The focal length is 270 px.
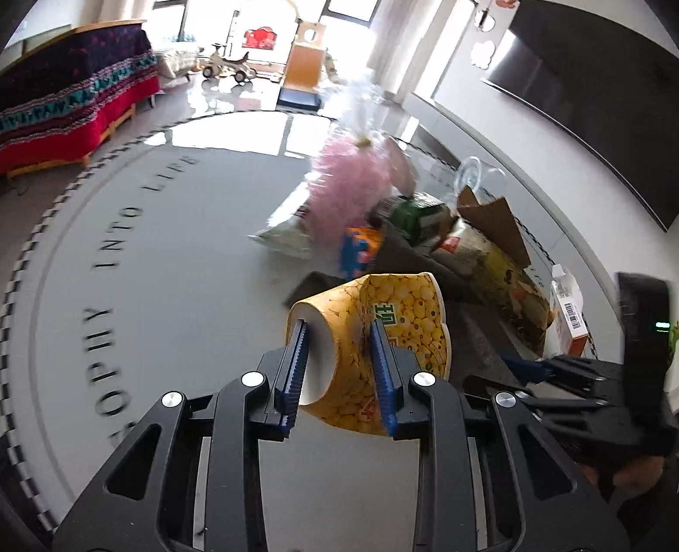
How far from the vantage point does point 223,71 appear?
193.9cm

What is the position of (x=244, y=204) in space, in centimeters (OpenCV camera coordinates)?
(-9.3, -6.9, 24.4)

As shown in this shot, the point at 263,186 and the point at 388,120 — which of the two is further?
the point at 388,120

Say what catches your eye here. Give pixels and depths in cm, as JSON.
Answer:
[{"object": "pink bag", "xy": [352, 188], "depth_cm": 22.2}, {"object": "round grey table", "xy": [165, 296], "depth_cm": 15.9}, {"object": "yellow paper cup", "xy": [404, 314], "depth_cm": 13.7}, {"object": "green packet", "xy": [417, 214], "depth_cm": 24.0}]

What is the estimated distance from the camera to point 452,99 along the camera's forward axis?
187.0cm

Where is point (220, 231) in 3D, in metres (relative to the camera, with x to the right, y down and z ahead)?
(-0.103, -0.038, 0.213)

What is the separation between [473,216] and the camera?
0.25 meters

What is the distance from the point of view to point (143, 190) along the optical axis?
212 millimetres

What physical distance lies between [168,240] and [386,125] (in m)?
2.48

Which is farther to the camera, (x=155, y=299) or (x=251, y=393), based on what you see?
(x=155, y=299)

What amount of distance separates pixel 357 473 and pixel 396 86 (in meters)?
3.90

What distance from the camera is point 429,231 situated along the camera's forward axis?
247 mm

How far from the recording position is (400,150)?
0.807 feet

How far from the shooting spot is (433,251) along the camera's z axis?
23.6cm

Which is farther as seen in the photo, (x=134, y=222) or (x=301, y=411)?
(x=134, y=222)

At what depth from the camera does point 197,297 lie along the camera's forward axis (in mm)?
169

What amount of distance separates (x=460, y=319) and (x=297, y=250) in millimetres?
151

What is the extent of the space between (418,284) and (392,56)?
370.3 centimetres
